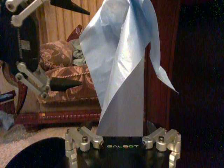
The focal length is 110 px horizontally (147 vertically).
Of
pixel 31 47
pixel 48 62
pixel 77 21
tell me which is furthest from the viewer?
pixel 77 21

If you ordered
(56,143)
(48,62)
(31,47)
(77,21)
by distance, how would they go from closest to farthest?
(31,47)
(56,143)
(48,62)
(77,21)

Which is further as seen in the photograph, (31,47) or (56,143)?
(56,143)

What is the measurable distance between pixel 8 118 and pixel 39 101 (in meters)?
0.588

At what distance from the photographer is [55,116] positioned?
1.093 m

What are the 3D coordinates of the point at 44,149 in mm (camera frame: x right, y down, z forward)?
(-341, 231, 556)

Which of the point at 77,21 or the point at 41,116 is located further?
the point at 77,21

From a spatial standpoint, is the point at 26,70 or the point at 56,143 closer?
the point at 26,70

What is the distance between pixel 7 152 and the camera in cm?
92.4

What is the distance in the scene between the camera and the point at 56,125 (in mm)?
1218

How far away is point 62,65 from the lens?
3.847ft

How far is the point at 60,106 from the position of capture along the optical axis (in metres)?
1.061

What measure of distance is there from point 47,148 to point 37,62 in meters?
0.493

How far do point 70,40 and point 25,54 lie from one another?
1.869m

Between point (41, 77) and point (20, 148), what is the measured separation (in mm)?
1090

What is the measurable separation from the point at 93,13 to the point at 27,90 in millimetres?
1780

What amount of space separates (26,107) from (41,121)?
0.171 meters

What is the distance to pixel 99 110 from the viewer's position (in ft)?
3.496

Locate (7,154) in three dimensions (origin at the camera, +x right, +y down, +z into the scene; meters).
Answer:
(-0.856, 0.408, 0.913)

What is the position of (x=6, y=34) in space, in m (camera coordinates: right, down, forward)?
(-0.158, -0.058, 0.167)

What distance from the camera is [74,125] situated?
1.164 m

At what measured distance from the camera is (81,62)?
1.476 m

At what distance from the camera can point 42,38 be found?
2506 mm
